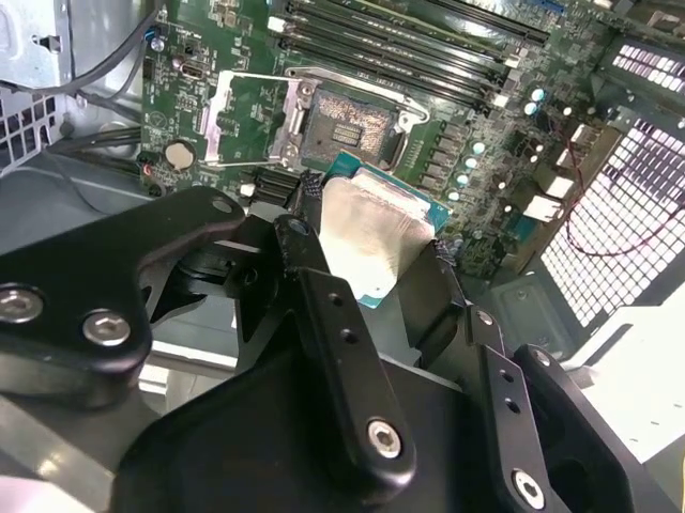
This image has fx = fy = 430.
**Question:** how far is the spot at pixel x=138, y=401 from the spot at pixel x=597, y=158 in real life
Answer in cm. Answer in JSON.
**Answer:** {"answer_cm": 30.8}

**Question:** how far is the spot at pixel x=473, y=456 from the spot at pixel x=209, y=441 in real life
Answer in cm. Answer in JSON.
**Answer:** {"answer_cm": 4.6}

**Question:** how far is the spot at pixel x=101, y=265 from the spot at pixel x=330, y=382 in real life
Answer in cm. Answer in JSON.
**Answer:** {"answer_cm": 4.2}

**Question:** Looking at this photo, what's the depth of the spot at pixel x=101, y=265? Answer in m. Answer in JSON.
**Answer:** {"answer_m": 0.070}

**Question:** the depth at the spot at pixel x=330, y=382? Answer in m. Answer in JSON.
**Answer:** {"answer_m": 0.068}

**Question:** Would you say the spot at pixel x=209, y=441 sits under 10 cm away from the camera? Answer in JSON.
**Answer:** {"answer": true}

